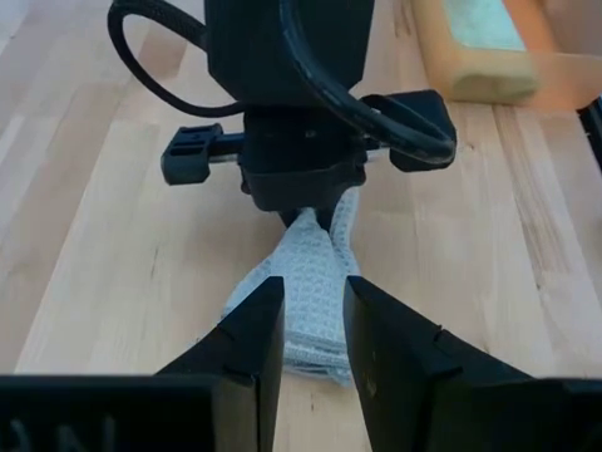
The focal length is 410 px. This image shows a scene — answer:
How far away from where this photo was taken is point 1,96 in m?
0.37

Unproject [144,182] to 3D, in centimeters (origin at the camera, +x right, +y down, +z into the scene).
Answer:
(-13.5, -3.7, 34.1)

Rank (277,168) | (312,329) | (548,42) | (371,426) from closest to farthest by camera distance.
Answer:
(371,426), (277,168), (312,329), (548,42)

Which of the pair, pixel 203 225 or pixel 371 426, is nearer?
pixel 371 426

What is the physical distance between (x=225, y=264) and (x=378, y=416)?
0.24m

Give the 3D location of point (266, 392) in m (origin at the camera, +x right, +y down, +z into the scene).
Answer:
(-0.006, 0.030, 0.072)

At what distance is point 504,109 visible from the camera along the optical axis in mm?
435

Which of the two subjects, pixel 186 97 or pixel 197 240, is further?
pixel 186 97

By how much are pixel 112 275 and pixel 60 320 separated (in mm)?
46

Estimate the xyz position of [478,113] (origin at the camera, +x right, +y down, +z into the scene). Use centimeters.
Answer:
(18.1, -11.5, 42.8)

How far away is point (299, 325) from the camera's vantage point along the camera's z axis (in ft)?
0.87

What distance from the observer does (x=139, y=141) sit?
36.3cm

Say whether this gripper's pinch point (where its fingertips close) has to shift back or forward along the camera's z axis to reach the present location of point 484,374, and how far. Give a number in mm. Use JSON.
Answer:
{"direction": "back", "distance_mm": 50}

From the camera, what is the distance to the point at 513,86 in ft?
1.35

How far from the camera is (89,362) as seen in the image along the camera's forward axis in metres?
0.26

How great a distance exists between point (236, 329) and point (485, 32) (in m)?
0.45

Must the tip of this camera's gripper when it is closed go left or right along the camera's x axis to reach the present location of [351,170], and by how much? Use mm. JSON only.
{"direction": "right", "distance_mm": 23}

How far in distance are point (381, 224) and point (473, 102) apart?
0.19 meters

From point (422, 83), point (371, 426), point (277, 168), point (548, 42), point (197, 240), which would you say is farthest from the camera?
point (548, 42)

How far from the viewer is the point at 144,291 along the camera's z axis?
29.2 centimetres

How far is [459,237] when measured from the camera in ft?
1.14

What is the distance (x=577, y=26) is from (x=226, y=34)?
47.8 centimetres

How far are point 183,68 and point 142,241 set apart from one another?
0.677 ft

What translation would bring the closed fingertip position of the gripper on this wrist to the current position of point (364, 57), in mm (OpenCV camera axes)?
(22, -86, 51)

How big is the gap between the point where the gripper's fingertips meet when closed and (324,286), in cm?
17.3

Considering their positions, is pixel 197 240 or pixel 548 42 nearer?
pixel 197 240

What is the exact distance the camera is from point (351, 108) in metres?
0.14
